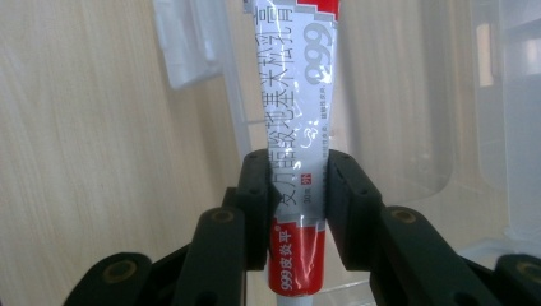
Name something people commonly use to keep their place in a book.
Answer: A bookmark
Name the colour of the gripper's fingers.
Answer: The gripper's fingers are black.
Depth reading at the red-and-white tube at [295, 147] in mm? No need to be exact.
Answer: Around 87 mm.
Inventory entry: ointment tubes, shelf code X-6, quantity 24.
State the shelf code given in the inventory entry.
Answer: The shelf code is X-6.
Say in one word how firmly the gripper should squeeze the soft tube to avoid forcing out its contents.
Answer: Gently
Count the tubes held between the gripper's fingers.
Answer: There is one tube between the fingers.
